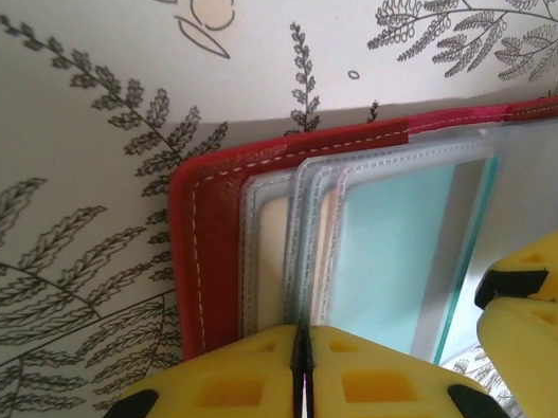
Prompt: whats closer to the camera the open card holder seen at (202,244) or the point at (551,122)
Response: The open card holder seen at (202,244)

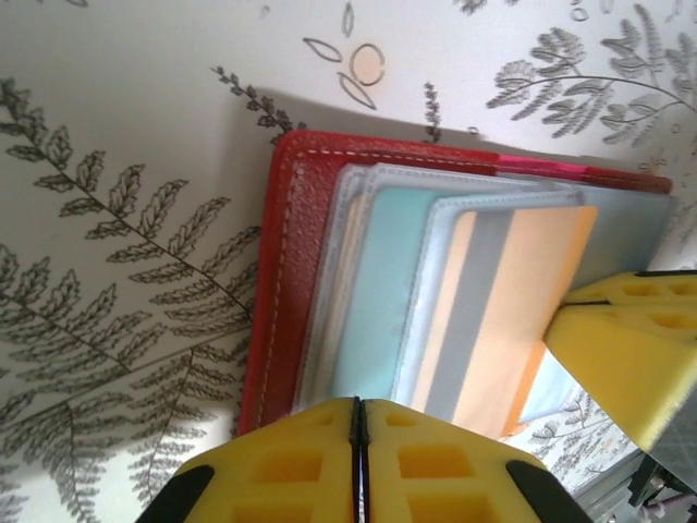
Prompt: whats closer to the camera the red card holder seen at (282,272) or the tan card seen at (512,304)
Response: The red card holder

